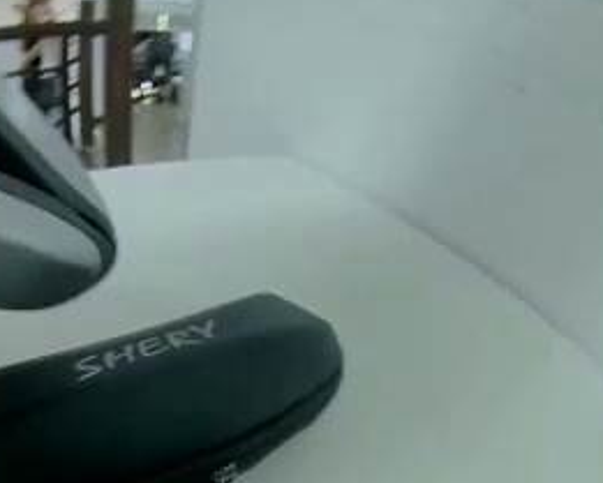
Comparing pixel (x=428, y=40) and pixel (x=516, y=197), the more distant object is pixel (x=428, y=40).
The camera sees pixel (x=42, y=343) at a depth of 16.0cm.
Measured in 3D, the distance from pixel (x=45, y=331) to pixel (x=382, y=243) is 29.6cm.
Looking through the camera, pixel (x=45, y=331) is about 16.8cm away.
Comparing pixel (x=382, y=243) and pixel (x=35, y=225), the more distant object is pixel (x=382, y=243).
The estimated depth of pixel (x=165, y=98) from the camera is 415.0cm.
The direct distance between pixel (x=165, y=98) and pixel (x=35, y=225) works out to 474.6cm.
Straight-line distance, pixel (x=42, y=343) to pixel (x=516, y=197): 40.0cm.
